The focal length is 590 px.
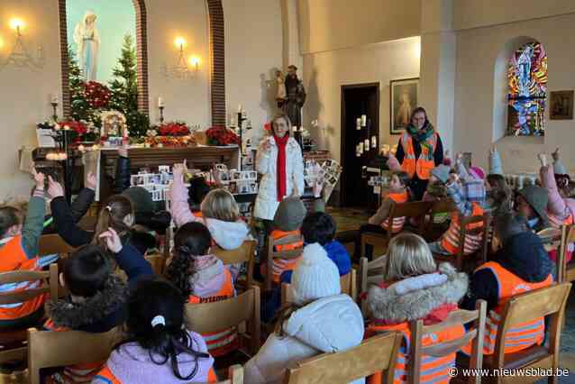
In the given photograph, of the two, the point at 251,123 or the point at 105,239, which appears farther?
the point at 251,123

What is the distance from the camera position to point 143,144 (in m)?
8.77

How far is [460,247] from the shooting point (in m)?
4.29

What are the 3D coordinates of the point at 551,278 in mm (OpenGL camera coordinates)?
(1323, -436, -2949)

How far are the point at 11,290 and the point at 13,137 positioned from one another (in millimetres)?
7286

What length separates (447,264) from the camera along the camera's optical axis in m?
2.53

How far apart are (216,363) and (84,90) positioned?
8546 millimetres

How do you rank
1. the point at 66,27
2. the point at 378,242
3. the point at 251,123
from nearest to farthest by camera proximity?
the point at 378,242 → the point at 66,27 → the point at 251,123

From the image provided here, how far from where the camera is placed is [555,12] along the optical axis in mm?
7484

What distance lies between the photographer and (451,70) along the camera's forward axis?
886 centimetres

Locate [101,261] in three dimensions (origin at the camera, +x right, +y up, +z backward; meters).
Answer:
(-0.68, -0.25, -2.14)

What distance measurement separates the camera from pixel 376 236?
530 centimetres

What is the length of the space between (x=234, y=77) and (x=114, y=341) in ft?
32.1

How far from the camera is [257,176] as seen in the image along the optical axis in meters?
7.45

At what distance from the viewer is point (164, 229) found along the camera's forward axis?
4492 millimetres

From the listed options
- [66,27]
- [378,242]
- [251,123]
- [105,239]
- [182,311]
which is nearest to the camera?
[182,311]

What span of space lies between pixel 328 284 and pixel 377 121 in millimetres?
8725

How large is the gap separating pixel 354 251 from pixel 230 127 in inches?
195

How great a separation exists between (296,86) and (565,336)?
8.10 meters

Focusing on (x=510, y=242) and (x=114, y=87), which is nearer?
(x=510, y=242)

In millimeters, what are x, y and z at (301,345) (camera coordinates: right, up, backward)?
(50, -547, -2094)

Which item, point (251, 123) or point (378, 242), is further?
point (251, 123)

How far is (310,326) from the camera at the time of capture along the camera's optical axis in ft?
6.65
